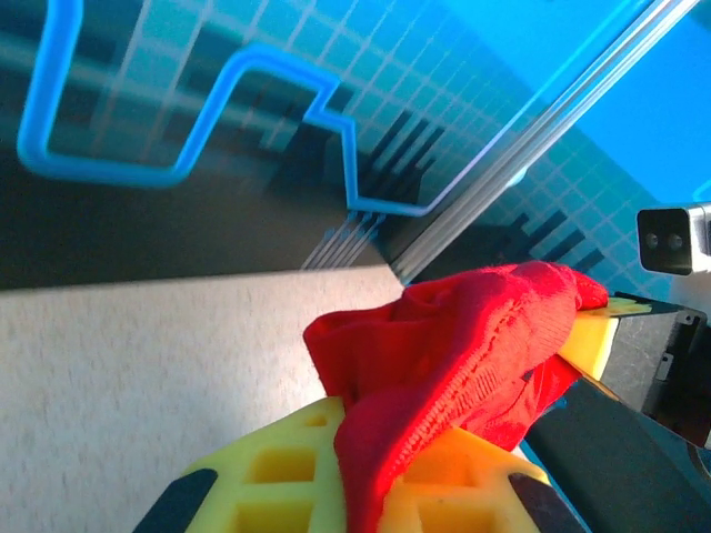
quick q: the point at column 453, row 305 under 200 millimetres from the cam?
yep

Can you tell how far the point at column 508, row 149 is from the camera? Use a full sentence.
The distance from the camera to the point at column 508, row 149 is 731 millimetres.

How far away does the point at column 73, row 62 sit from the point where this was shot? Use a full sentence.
In this image, the depth of the point at column 73, row 62 is roughly 274 millimetres.

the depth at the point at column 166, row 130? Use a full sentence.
Along the camera's viewing axis, the point at column 166, row 130 is 350 millimetres out.

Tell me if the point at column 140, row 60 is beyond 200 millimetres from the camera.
yep

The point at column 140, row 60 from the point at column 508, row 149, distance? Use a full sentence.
The estimated distance from the point at column 508, row 149 to the point at column 140, row 60 is 598 millimetres.

